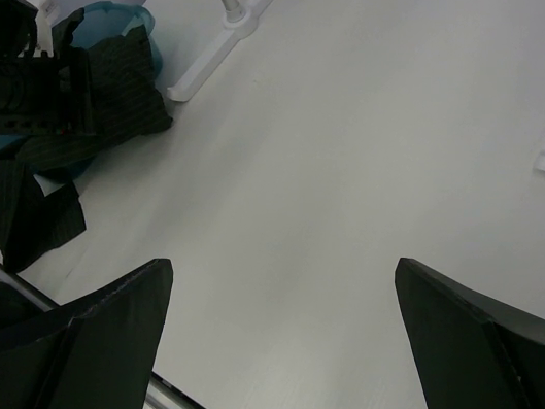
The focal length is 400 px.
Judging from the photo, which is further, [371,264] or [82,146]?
[82,146]

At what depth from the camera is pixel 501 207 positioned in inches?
16.00

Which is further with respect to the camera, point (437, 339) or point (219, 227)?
point (219, 227)

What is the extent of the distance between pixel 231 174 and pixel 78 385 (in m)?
0.487

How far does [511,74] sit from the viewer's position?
47.3 centimetres

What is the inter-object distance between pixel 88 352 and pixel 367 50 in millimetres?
578

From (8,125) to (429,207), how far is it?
485 millimetres

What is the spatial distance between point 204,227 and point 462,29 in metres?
0.434

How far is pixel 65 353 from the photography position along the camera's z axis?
0.264 ft

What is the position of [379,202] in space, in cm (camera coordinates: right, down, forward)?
(12.4, -0.2, 46.1)

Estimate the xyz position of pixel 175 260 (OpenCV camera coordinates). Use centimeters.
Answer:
(-12.7, 7.3, 53.3)

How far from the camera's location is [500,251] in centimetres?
38.7

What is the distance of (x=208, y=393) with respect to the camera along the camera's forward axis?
1.421 ft

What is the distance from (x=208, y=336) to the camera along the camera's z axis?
1.523ft

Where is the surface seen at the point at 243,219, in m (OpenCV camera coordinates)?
(-0.037, 0.020, 0.522)

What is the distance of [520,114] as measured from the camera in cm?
44.5

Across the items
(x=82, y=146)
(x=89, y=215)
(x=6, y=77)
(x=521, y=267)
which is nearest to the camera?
(x=521, y=267)

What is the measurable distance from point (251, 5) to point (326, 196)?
0.402 metres

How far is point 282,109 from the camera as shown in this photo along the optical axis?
1.925 feet

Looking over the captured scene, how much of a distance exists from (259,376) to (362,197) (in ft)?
0.756

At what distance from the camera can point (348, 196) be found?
480 mm

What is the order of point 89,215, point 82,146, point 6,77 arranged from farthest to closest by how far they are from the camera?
point 89,215 > point 82,146 > point 6,77
